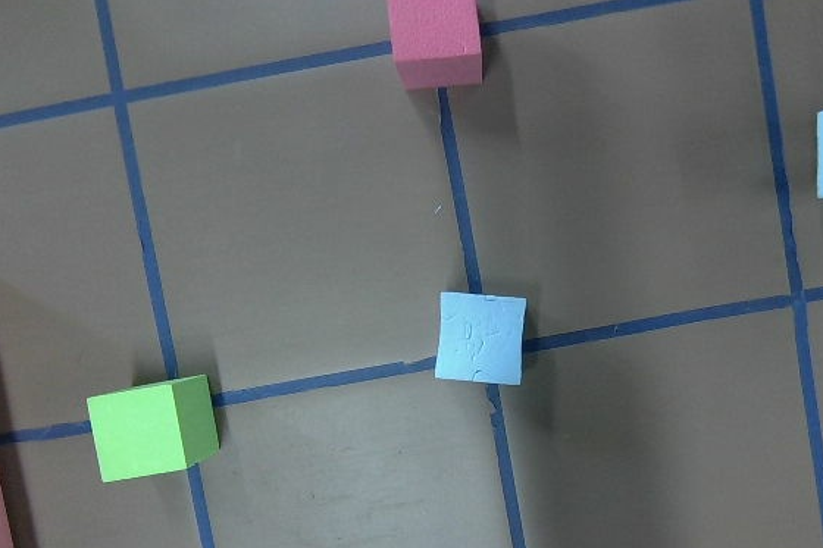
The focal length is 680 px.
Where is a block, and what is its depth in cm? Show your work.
Location: (155, 429)
Endpoints: (146, 385), (162, 471)
Apparent size = √((162 − 146)² + (471 − 385)²) = 87 px
Physical size ≈ 6.1 cm
Depth = focal length × physical size ÷ apparent size = 680 × 6.1 ÷ 87 = 47.7 cm
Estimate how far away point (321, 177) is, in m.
0.52
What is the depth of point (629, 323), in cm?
52.2
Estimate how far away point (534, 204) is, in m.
0.52
